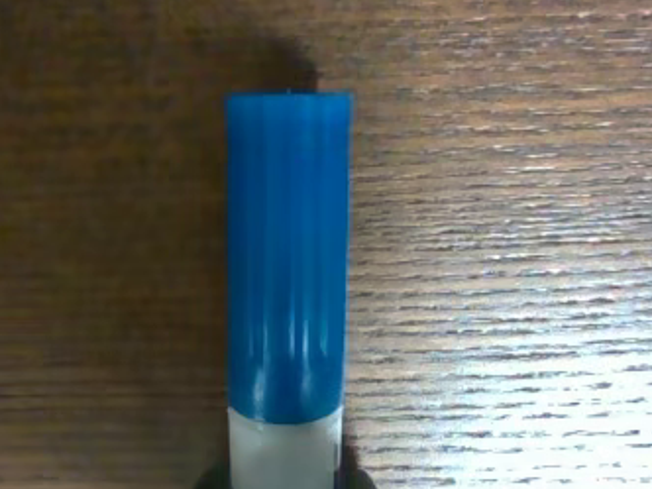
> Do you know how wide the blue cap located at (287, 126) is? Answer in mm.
The blue cap located at (287, 126) is roughly 14 millimeters across.
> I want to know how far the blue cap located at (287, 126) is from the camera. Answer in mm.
The depth of the blue cap located at (287, 126) is 69 millimeters.
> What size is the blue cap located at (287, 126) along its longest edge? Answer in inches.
End to end, the blue cap located at (287, 126) spans about 1.5 inches.
